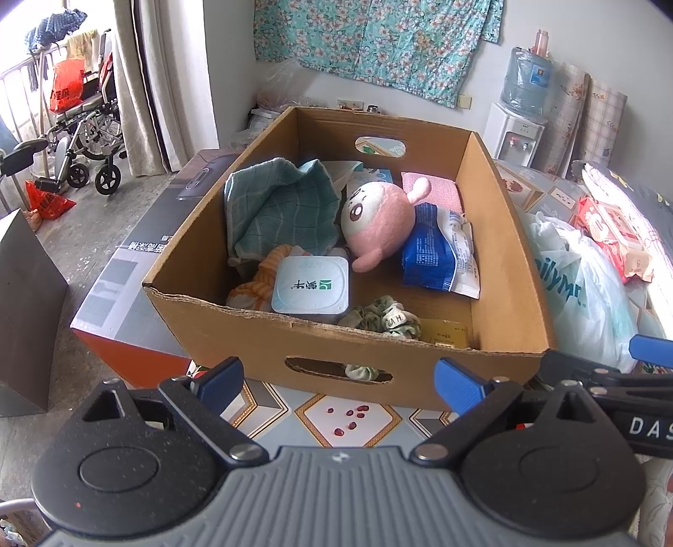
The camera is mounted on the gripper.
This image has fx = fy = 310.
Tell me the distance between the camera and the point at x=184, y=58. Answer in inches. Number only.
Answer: 40.4
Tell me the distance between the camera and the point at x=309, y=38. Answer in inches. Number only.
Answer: 53.4
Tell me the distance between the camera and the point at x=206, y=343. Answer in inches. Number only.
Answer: 9.2
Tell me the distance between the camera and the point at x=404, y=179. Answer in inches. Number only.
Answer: 18.2
